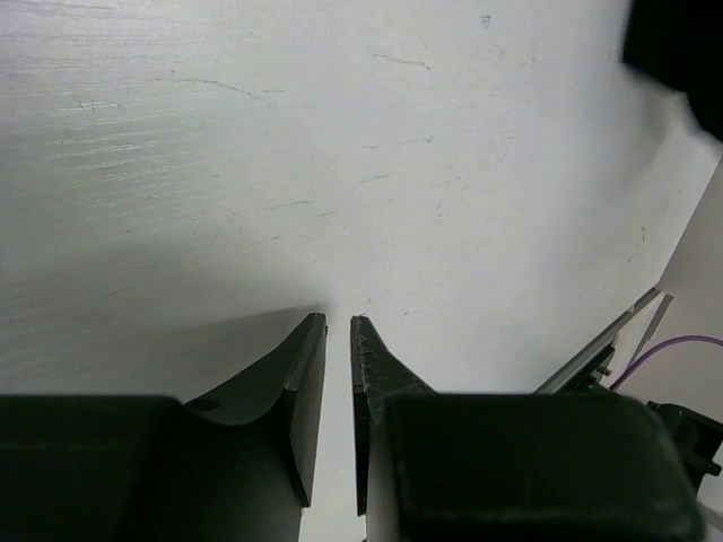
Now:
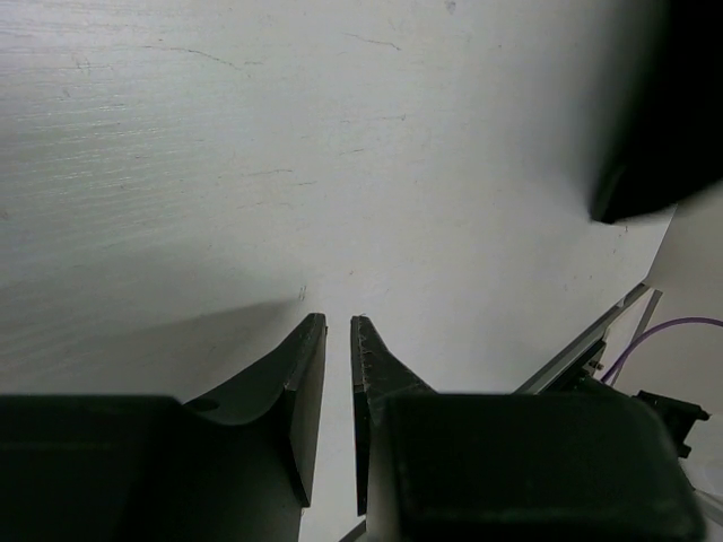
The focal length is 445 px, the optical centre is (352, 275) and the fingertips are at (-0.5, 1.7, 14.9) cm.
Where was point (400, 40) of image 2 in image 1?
[431, 58]
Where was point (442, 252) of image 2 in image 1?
[460, 269]
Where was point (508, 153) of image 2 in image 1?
[535, 169]
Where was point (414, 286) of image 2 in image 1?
[429, 300]
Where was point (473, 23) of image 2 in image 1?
[508, 36]
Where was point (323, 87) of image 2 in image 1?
[348, 113]
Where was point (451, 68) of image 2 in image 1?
[481, 85]
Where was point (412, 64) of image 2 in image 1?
[442, 84]
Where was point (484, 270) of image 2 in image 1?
[501, 284]
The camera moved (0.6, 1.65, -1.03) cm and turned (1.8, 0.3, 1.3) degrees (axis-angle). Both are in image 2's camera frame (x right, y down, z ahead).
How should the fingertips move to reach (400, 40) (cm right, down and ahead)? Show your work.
Match in image 1: (431, 58)
Lens distortion: small
Without the rotation = (431, 58) rotated by (-1.8, -0.3, -1.3) degrees = (423, 74)
Parallax in y = 74 - 40 = 34 px
Pixels from centre = 74 - 275 = -201 px
Depth = (focal length * move down - pixels from centre * move ahead) / parallax = (445 * 1.65 - (-201) * (-1.03)) / 34 = (734.25 - 207.03) / 34 = 527.22 / 34 = 15.5 cm
Right of the camera = (x - centre x) * depth / focal length = (400 - 352) * 15.5 / 445 = 1.7 cm
Down from the camera = (y - centre y) * depth / focal length = (40 - 275) * 15.5 / 445 = -8.2 cm
From the fingertips = (right, down, depth) - fingertips = (1.7, -8.2, 15.5) - (-0.5, 1.7, 14.9) = (2.2, -9.9, 0.6) cm
Between the fingers? no
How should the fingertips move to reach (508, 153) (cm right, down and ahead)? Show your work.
Match in image 1: (535, 169)
Lens distortion: small
Without the rotation = (535, 169) rotated by (-1.8, -0.3, -1.3) degrees = (529, 180)
Parallax in y = 180 - 153 = 27 px
Pixels from centre = 180 - 275 = -95 px
Depth = (focal length * move down - pixels from centre * move ahead) / parallax = (445 * 1.65 - (-95) * (-1.03)) / 27 = (734.25 - 97.85) / 27 = 636.4 / 27 = 23.6 cm
Right of the camera = (x - centre x) * depth / focal length = (508 - 352) * 23.6 / 445 = 8.3 cm
Down from the camera = (y - centre y) * depth / focal length = (153 - 275) * 23.6 / 445 = -6.5 cm
From the fingertips = (right, down, depth) - fingertips = (8.3, -6.5, 23.6) - (-0.5, 1.7, 14.9) = (8.8, -8.2, 8.7) cm
Between the fingers? no
